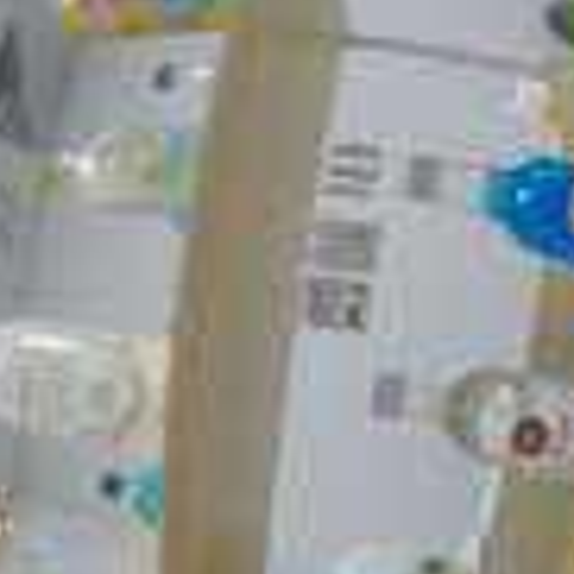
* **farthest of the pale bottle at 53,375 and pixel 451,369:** pixel 451,369
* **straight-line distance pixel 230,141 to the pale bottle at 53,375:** 0.1 metres
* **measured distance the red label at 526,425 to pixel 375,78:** 2.1 metres
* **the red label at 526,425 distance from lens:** 0.2 metres
